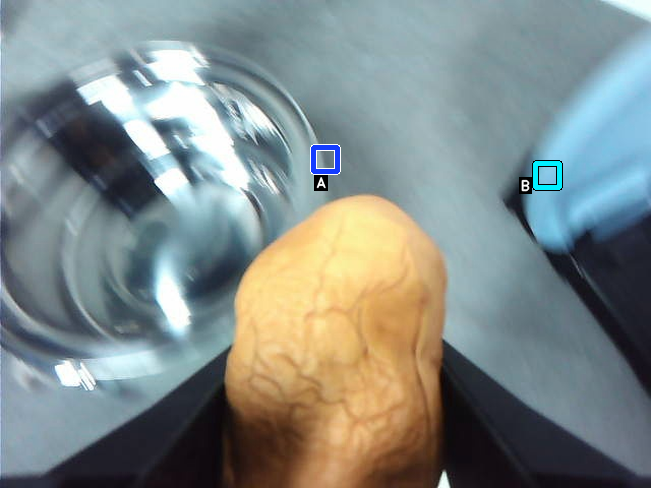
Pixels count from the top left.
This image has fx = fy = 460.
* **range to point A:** 456 mm.
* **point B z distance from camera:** 319 mm.
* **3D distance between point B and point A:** 211 mm.
